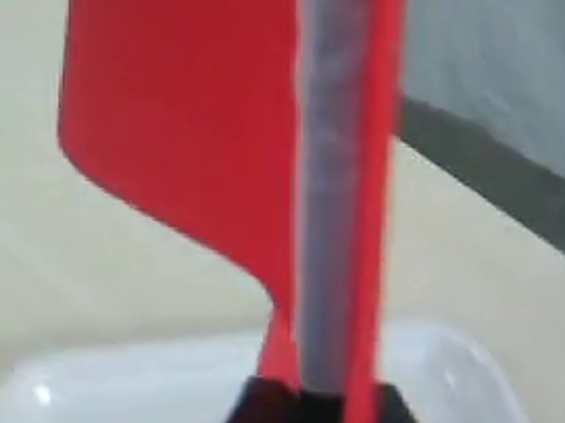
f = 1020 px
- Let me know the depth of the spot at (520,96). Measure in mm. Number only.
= 1108
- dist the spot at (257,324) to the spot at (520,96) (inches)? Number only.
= 30.7
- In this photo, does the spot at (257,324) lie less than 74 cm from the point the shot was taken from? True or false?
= true
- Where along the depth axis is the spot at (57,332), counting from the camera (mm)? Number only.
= 369
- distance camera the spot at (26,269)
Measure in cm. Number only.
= 38.4
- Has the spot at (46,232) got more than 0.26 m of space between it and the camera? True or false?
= true
